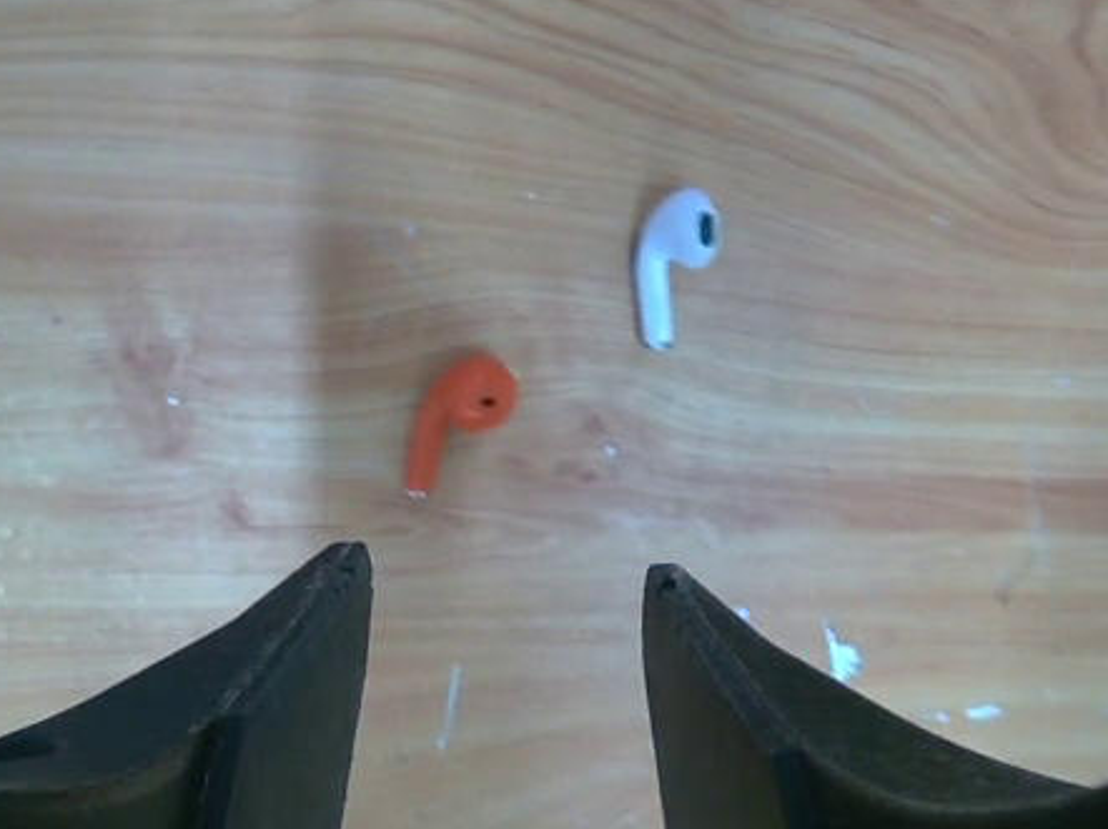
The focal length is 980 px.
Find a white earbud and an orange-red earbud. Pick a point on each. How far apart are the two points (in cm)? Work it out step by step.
White earbud: at (680, 234), depth ≈ 19.2 cm
Orange-red earbud: at (475, 391), depth ≈ 20.0 cm
Offset across the image ≈ 5.1 cm
Depth offset = 20.0 - 19.2 = 0.8 cm
Straight-line distance = sqrt(offset across the image^2 + depth offset^2) = sqrt(5.1^2 + 0.8^2) = 5.2 cm
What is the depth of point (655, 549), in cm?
22.1
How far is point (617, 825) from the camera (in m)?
0.238
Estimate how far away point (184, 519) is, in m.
0.207
